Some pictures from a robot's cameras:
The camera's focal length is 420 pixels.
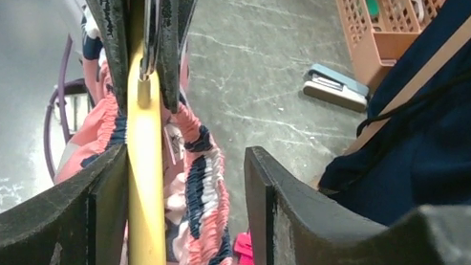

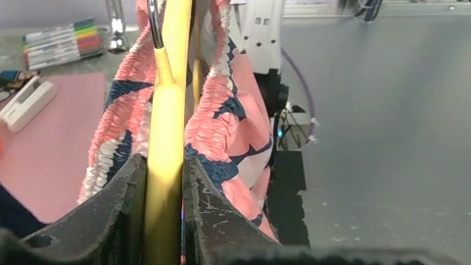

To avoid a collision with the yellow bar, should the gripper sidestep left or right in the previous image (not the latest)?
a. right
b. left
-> a.
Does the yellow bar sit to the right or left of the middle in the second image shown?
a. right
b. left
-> b.
